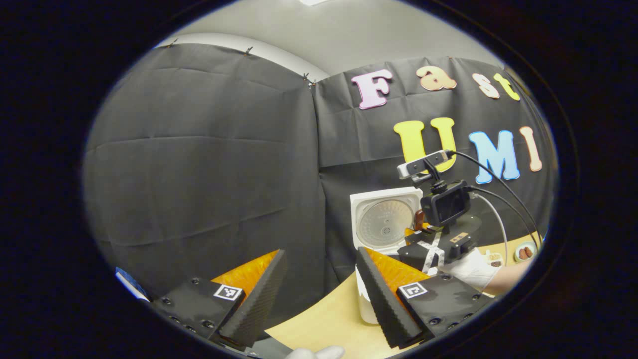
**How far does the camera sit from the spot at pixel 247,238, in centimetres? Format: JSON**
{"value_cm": 62.9}

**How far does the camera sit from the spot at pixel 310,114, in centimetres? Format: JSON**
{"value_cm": 110.6}

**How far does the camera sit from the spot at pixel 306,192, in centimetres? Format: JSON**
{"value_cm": 97.6}

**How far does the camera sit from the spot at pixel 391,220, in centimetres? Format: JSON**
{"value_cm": 51.8}

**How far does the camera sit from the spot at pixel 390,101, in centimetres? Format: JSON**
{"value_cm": 82.3}

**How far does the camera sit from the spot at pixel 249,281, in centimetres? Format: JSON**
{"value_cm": 8.1}

